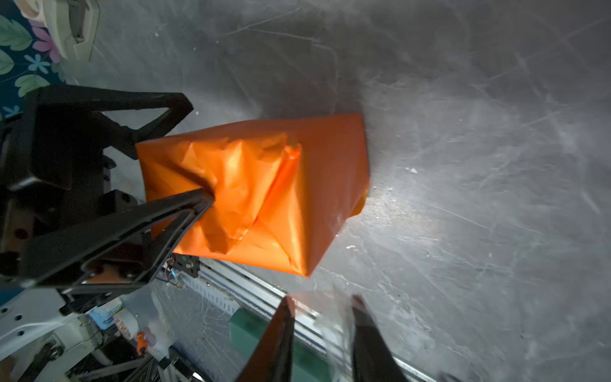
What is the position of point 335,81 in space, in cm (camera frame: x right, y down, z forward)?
(2.0, -9.4, 20.7)

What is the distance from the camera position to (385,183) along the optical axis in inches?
8.50

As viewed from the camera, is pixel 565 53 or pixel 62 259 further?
pixel 565 53

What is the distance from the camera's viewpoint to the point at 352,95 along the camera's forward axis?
0.204 meters

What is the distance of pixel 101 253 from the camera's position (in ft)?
0.354

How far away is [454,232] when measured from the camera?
0.202m

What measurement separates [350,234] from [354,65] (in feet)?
0.544

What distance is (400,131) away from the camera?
19.6 centimetres

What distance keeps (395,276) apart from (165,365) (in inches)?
30.55

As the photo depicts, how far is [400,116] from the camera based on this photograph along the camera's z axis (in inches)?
7.56

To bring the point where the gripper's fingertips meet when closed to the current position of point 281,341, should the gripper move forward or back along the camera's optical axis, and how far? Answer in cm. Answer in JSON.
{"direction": "back", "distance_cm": 2.2}

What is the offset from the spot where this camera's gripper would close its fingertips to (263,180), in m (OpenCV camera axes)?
(-0.027, -0.053, 0.011)

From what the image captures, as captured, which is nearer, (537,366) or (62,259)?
(62,259)

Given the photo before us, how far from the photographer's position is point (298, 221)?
0.344ft

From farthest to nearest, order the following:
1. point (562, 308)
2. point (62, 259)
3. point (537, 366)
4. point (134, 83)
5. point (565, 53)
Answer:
1. point (134, 83)
2. point (537, 366)
3. point (562, 308)
4. point (565, 53)
5. point (62, 259)

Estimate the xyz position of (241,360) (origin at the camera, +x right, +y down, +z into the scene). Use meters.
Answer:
(-0.159, 0.350, 0.458)

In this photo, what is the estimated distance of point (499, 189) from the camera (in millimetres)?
177

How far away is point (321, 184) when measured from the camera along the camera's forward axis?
0.386 feet

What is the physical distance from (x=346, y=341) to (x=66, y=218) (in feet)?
0.567

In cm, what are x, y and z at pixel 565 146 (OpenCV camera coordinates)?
(18.0, -2.6, 15.3)

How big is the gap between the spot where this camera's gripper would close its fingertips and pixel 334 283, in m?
0.203

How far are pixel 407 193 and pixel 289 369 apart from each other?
0.171 m

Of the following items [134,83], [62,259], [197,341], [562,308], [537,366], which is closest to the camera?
[62,259]

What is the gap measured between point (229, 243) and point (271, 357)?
3.01 inches

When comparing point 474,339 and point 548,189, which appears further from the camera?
point 474,339

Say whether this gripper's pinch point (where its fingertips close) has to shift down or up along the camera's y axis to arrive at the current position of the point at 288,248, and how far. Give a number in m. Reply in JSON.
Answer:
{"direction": "up", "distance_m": 0.021}

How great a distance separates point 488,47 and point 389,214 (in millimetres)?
148
